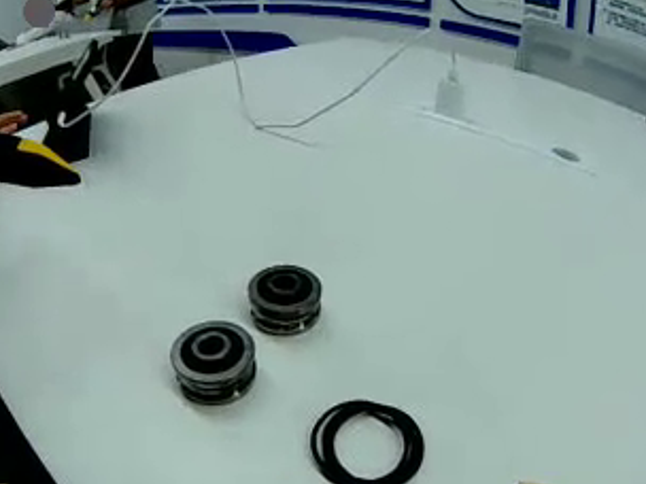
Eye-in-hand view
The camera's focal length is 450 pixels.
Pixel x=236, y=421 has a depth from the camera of 8 in.
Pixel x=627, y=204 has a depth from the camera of 16 in.
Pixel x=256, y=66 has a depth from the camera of 33 in.
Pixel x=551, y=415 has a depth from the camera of 8 in.
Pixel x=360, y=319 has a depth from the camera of 10 in.
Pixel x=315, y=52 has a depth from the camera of 39 in.
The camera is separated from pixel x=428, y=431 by 8 in.
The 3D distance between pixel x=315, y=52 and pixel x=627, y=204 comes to 31 in.
